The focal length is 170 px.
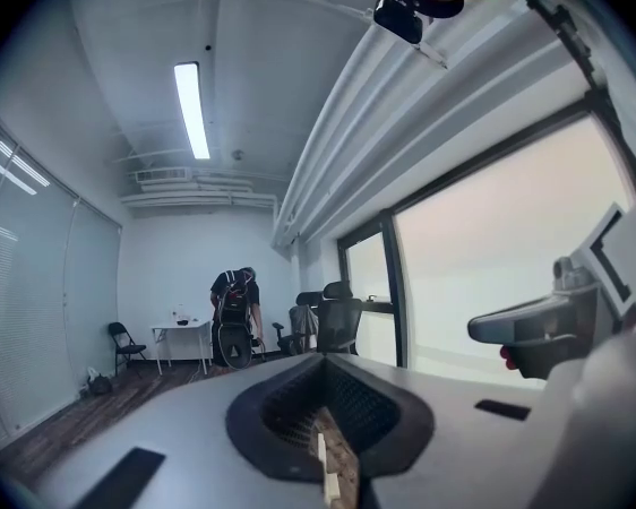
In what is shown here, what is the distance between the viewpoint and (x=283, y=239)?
9.254 ft

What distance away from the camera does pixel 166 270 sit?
92.01 inches

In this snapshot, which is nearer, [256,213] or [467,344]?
[467,344]

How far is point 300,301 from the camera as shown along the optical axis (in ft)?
5.915

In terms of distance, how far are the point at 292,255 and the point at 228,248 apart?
1.172 metres

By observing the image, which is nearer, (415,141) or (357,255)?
(415,141)

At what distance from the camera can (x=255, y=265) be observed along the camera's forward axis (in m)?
2.947

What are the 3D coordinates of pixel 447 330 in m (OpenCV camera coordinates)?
(0.942, 0.542, 0.982)

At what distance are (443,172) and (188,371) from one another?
3784mm

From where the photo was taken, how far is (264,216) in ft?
10.519

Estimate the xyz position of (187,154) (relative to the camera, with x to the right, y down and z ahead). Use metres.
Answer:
(-2.097, -1.652, 2.182)

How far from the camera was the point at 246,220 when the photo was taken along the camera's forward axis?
3.059m

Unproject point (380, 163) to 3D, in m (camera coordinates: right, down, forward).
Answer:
(0.466, -0.692, 1.169)

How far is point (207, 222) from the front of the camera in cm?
279.4

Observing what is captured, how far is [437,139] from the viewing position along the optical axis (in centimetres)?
74.0

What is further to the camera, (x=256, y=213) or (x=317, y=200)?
(x=256, y=213)

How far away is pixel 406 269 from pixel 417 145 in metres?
0.959

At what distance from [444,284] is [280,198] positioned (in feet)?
9.193

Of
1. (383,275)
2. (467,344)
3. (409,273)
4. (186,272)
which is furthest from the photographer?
(186,272)

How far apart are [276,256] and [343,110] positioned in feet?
8.737

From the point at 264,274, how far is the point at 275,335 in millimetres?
1119

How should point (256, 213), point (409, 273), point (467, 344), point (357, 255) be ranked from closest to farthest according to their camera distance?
point (467, 344) < point (409, 273) < point (357, 255) < point (256, 213)

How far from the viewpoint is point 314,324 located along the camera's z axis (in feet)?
5.983
